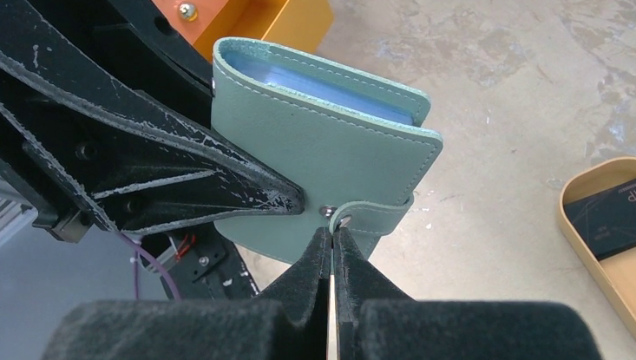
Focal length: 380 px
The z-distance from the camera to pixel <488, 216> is 42.9 centimetres.
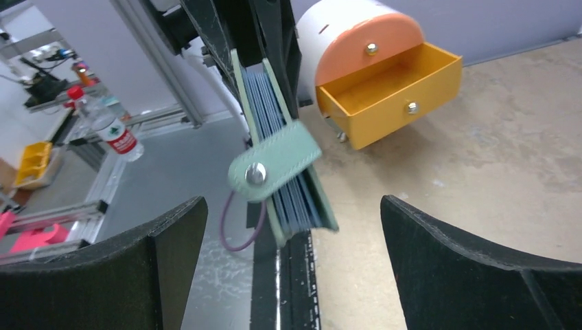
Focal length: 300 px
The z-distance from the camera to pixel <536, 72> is 66.2 centimetres.
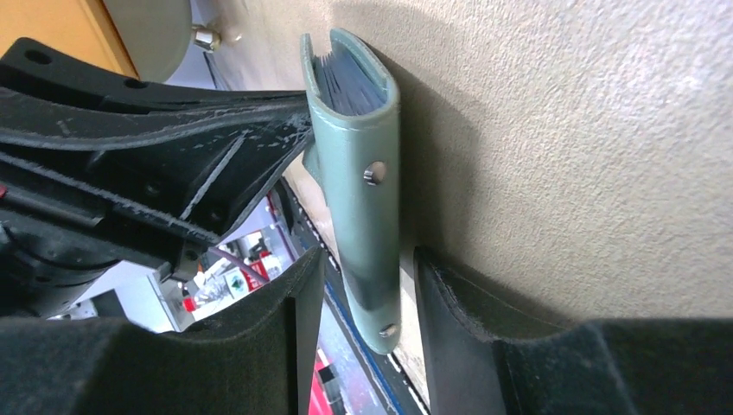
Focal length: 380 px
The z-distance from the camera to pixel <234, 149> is 15.6 centimetres.
